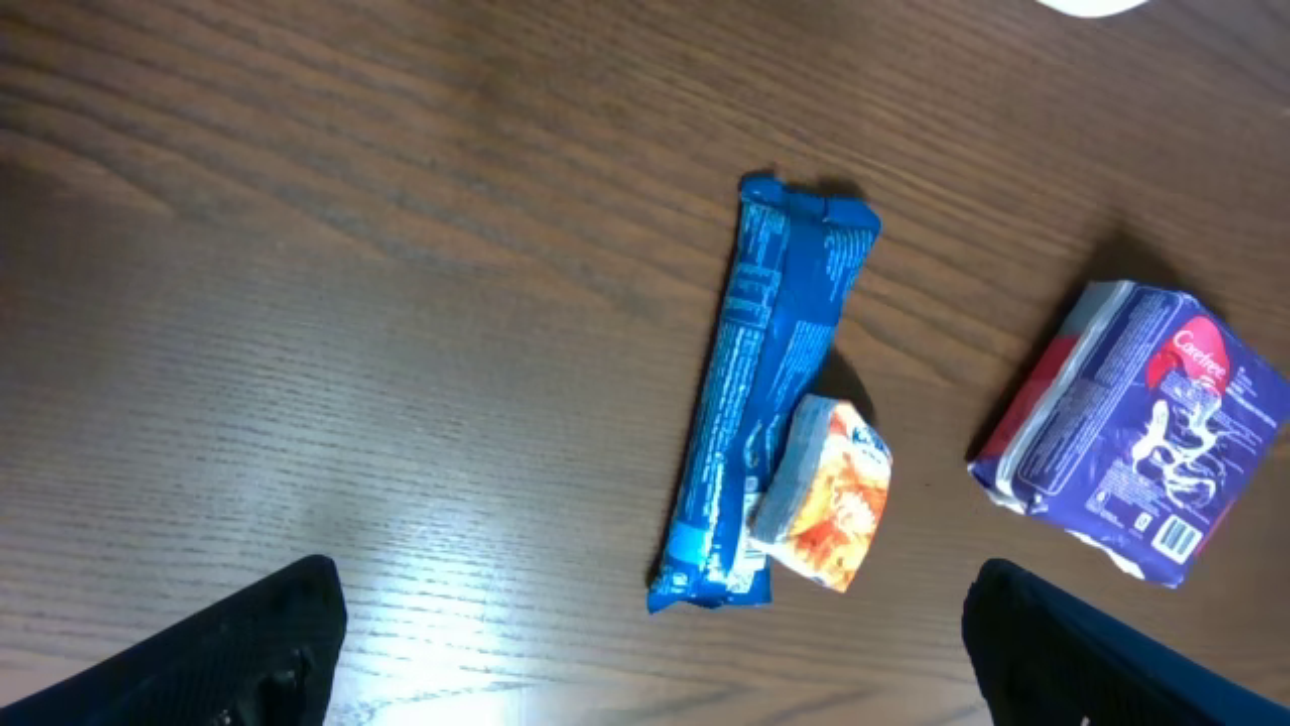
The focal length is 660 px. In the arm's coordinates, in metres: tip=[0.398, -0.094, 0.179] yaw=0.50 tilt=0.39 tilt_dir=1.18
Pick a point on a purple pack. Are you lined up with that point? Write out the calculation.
Purple pack: at (1131, 442)
Going straight down, the gripper lands at: (508, 353)
Offset right in the picture ~ 0.288 m
Offset up in the picture ~ -0.047 m
Picture right, in the arm's axes = (cos(yaw), sin(yaw)) = (cos(0.50), sin(0.50)) = (0.878, 0.479)
Picture up, in the arm's axes = (-sin(yaw), cos(yaw)) = (-0.479, 0.878)
Move = offset right * picture right + offset up * picture up = 0.288 * (0.878, 0.479) + (-0.047) * (-0.479, 0.878) = (0.275, 0.097) m
Target = tip + move = (0.398, -0.094) + (0.275, 0.097) = (0.673, 0.003) m
Distance to move = sqrt(0.275**2 + 0.097**2) = 0.292 m
Lined up (within 0.02 m)? 0.292 >= 0.02, so no
